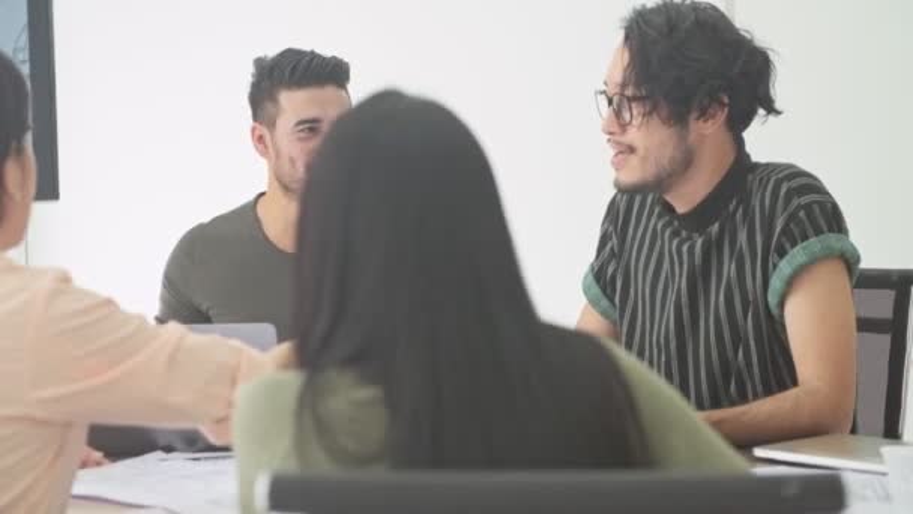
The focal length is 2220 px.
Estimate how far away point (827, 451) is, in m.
2.40
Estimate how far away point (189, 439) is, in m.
2.60
